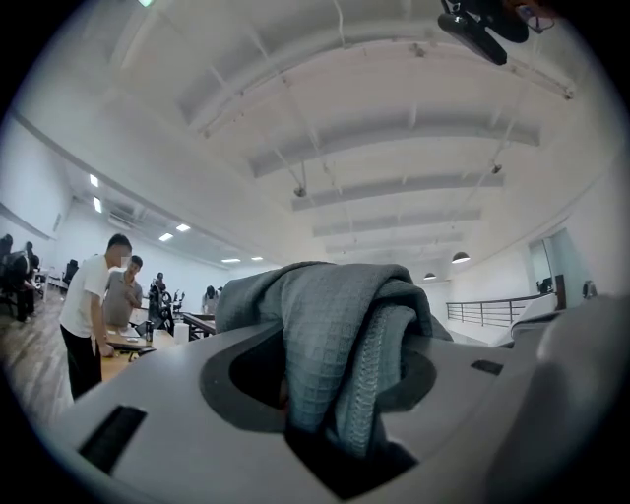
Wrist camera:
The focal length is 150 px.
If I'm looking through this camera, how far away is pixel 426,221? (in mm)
3882
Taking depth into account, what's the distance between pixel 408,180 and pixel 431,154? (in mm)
818
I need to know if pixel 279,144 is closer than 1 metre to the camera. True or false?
False.
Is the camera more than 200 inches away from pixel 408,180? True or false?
False.
